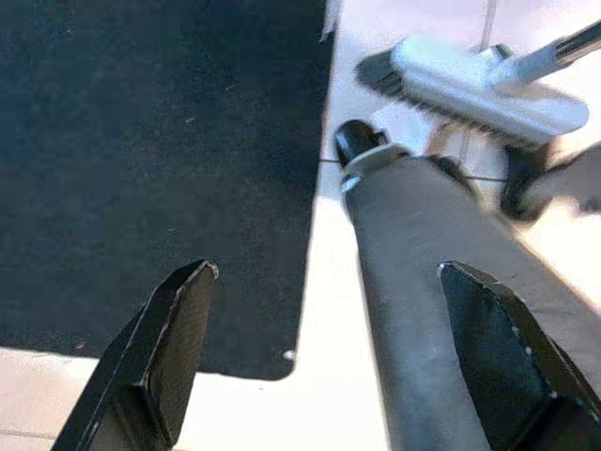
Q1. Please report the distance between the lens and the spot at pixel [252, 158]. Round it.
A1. 60 centimeters

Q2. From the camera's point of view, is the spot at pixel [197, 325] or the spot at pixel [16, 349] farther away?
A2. the spot at pixel [16, 349]

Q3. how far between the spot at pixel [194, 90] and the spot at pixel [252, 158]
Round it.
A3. 13 centimeters

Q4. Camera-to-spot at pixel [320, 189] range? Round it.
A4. 62 centimeters

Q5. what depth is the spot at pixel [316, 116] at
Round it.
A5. 60 centimeters

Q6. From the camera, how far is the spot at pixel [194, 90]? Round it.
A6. 58 centimeters

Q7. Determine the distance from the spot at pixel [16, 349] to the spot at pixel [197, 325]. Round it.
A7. 75 centimeters

